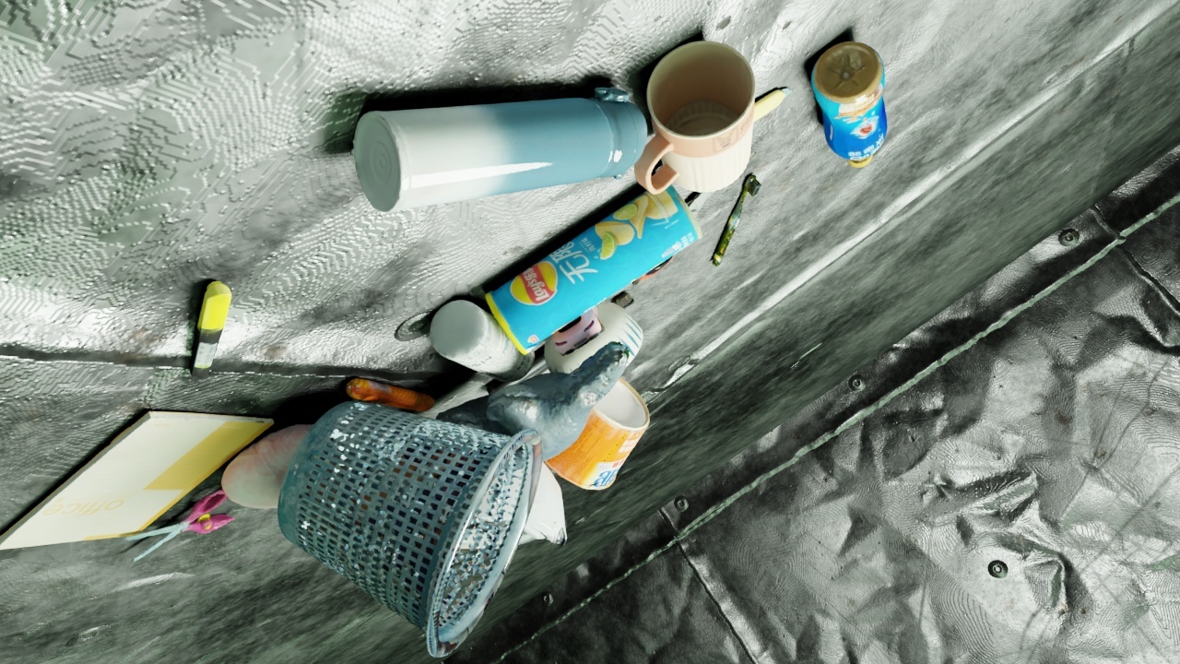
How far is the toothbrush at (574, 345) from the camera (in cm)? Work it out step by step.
Edge pixels: (519, 379), (642, 330)
Real size across the view ~ 16.3 cm
Size in the image = sqrt((642 - 519)**2 + (379 - 330)**2) = 132 px
Focal length ~ 850 px
Distance from the camera = focal length * real size / size in the image = 850 * 16.3 / 132 = 105.0 cm
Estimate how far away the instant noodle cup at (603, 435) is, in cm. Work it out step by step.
Edge pixels: (639, 393), (564, 479)
Real size across the view ~ 16.1 cm
Size in the image = sqrt((639 - 564)**2 + (479 - 393)**2) = 114 px
Distance from the camera = focal length * real size / size in the image = 850 * 16.1 / 114 = 120.0 cm
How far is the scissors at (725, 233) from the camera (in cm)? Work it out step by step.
Edge pixels: (635, 281), (754, 174)
Real size across the view ~ 17.6 cm
Size in the image = sqrt((754 - 635)**2 + (281 - 174)**2) = 160 px
Distance from the camera = focal length * real size / size in the image = 850 * 17.6 / 160 = 93.5 cm
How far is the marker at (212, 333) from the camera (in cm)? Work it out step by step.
Edge pixels: (220, 281), (197, 375)
Real size across the view ~ 7.3 cm
Size in the image = sqrt((220 - 197)**2 + (375 - 281)**2) = 97 px
Distance from the camera = focal length * real size / size in the image = 850 * 7.3 / 97 = 64.0 cm
